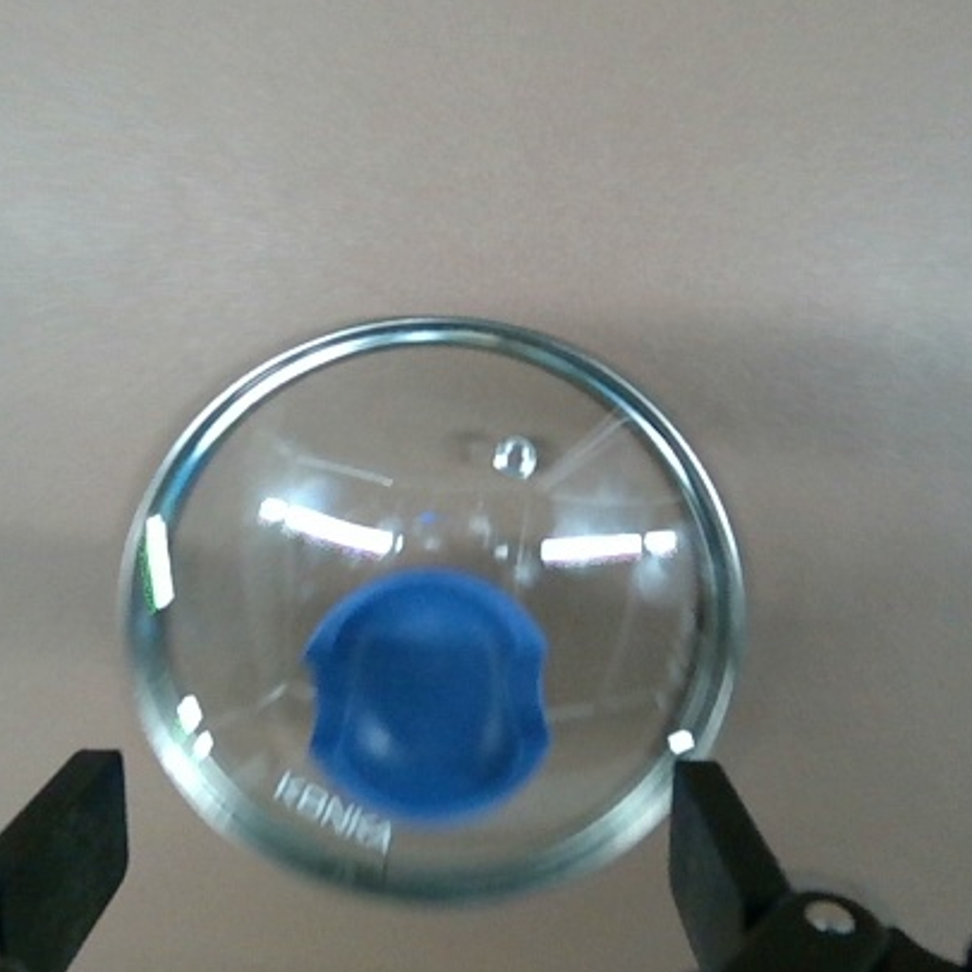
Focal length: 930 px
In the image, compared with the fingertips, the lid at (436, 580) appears higher.
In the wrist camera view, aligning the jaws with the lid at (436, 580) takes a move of 0.006 m right and 0.031 m up.
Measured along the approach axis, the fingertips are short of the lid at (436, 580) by 0.051 m.
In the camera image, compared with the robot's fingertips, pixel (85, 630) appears higher.
